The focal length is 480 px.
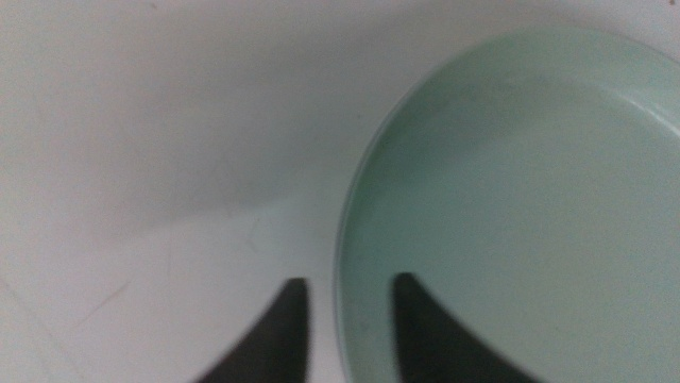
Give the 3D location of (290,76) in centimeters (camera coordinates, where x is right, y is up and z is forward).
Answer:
(-1.7, 4.1, 16.9)

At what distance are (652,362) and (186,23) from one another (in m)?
0.21

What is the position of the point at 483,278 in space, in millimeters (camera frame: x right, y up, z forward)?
(52, -31, 174)

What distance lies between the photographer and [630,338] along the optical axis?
184 mm

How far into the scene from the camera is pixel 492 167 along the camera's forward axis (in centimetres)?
18.3

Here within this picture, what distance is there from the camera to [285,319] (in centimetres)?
9.5

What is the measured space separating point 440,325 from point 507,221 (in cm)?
10.1

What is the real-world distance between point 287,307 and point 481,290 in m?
0.10

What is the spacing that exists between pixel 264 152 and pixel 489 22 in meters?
0.11

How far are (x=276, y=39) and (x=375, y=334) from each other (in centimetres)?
10.8

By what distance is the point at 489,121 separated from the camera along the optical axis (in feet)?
0.61

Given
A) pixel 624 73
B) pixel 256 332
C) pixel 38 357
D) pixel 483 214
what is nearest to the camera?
pixel 256 332

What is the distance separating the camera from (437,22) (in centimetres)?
19.6

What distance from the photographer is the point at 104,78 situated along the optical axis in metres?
0.15

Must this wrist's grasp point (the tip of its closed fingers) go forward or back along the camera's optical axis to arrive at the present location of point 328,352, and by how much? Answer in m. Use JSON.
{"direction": "forward", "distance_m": 0.042}

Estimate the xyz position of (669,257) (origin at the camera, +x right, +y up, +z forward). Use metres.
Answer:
(0.135, -0.027, 0.197)

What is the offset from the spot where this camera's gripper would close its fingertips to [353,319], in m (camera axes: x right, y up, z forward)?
(0.001, -0.013, 0.045)

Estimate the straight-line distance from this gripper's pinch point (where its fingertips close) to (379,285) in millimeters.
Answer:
50

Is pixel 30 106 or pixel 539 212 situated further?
pixel 539 212

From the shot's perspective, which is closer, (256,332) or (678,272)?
(256,332)

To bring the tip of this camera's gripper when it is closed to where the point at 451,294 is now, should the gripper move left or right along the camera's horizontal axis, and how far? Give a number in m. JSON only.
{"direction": "right", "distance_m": 0.036}

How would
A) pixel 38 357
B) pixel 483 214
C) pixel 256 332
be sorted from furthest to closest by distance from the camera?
pixel 483 214, pixel 38 357, pixel 256 332

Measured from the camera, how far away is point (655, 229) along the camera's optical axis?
19.6 centimetres

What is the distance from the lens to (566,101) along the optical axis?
19.5 cm

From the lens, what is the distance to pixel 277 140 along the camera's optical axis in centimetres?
16.5

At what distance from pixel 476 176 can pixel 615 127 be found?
69mm

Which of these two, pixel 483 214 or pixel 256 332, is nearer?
pixel 256 332
